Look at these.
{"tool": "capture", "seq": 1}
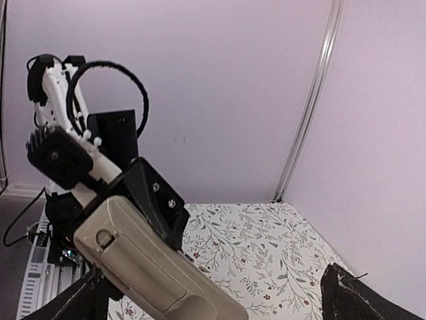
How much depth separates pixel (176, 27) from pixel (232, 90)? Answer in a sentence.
Relative to the camera, pixel (232, 90) is deeper than pixel (176, 27) by 143mm.
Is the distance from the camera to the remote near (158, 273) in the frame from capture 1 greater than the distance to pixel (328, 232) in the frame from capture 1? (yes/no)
No.
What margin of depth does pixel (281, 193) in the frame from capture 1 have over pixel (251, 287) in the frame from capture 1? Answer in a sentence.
The depth of pixel (281, 193) in the frame from capture 1 exceeds that of pixel (251, 287) in the frame from capture 1 by 464mm.
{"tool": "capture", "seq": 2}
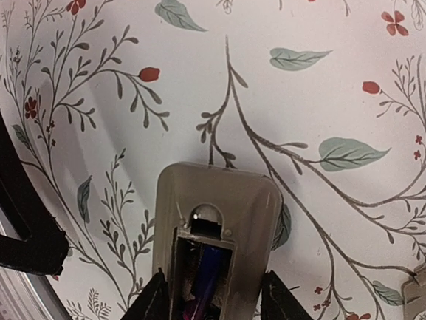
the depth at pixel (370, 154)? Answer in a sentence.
From the viewpoint of this photo, pixel (370, 154) is 91mm away.
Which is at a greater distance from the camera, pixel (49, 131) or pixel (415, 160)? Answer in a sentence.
Of pixel (49, 131) and pixel (415, 160), the one with the larger depth is pixel (49, 131).
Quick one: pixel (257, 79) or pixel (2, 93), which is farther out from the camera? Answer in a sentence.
Of the two, pixel (2, 93) and pixel (257, 79), the farther is pixel (2, 93).
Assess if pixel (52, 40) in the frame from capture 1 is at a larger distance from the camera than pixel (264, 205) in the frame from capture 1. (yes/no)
No.
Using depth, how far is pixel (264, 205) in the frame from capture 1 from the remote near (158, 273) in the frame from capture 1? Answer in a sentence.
The actual distance between pixel (264, 205) in the frame from capture 1 and the remote near (158, 273) in the frame from capture 1 is close to 817mm.
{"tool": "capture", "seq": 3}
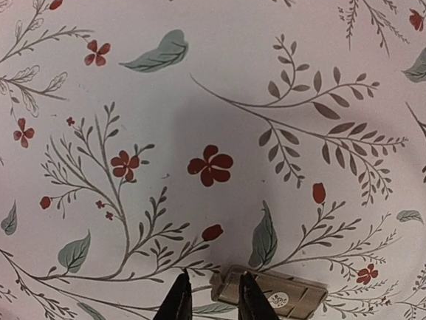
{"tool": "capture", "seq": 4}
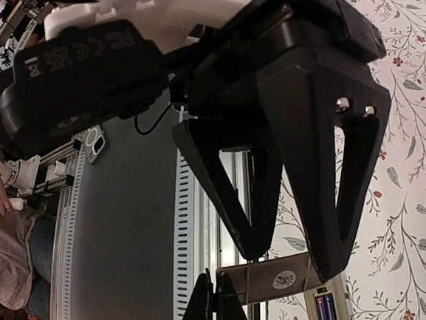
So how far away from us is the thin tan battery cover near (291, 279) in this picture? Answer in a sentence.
Seen from the camera, the thin tan battery cover near (291, 279) lies at a depth of 104mm.
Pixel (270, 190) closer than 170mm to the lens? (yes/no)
Yes.
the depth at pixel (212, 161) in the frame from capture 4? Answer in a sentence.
Pixel (212, 161) in the frame from capture 4 sits 120mm from the camera.
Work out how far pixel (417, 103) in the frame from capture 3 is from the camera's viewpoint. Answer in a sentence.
As far as I can tell, pixel (417, 103) in the frame from capture 3 is 94mm from the camera.
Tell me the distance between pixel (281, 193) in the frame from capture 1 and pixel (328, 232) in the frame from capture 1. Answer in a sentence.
The distance from pixel (281, 193) in the frame from capture 1 to pixel (328, 232) in the frame from capture 1 is 287mm.
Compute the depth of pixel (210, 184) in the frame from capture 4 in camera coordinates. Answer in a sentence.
In camera coordinates, pixel (210, 184) in the frame from capture 4 has a depth of 119mm.
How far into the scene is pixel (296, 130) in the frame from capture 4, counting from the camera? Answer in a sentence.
Pixel (296, 130) in the frame from capture 4 has a depth from the camera of 70mm.
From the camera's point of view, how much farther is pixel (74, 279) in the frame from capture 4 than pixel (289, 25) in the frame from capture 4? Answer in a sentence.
The depth offset of pixel (74, 279) in the frame from capture 4 relative to pixel (289, 25) in the frame from capture 4 is 440mm.
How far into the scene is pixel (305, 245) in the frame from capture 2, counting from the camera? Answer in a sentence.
The camera sees pixel (305, 245) in the frame from capture 2 at a depth of 101mm.
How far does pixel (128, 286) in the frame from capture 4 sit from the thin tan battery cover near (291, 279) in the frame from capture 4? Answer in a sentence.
Measured in 3D, the distance from the thin tan battery cover near (291, 279) in the frame from capture 4 to pixel (128, 286) in the frame from capture 4 is 409mm.
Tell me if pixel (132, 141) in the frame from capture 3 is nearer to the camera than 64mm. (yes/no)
No.
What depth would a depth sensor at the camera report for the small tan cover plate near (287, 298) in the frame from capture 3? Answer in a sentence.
Seen from the camera, the small tan cover plate near (287, 298) in the frame from capture 3 lies at a depth of 110mm.
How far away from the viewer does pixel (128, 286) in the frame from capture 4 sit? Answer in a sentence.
The range from the camera to pixel (128, 286) in the frame from capture 4 is 414mm.
